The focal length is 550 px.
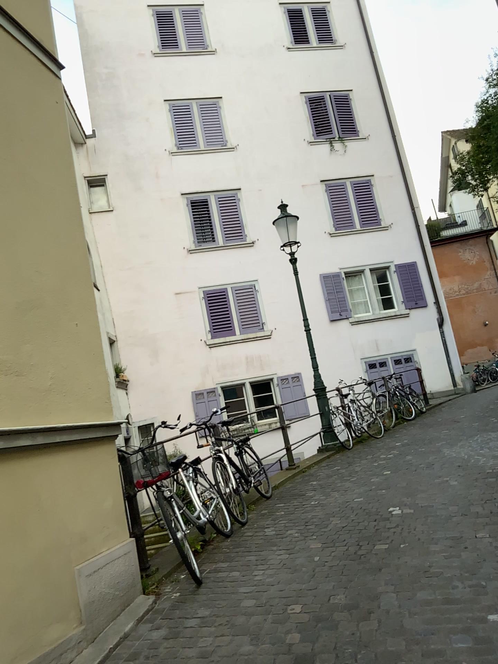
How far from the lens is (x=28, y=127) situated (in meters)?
3.85

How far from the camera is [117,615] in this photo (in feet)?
11.3

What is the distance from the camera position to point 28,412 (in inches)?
124

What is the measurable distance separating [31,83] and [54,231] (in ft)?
3.65

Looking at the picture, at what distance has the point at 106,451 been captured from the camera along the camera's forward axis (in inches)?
153

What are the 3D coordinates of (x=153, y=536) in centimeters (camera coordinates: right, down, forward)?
(-81, 174, 466)

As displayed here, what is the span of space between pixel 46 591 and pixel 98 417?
48.0 inches

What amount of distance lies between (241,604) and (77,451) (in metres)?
1.40

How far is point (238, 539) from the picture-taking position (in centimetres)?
481

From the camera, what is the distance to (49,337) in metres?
3.50

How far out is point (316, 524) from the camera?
4.88 metres

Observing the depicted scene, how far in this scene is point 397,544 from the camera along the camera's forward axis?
3977 millimetres

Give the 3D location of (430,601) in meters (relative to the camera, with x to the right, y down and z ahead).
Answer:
(0.99, 1.49, 3.04)

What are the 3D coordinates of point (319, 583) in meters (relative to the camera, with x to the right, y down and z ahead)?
(0.44, 1.61, 3.53)

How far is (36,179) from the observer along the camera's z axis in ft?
12.5

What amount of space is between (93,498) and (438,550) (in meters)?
2.33
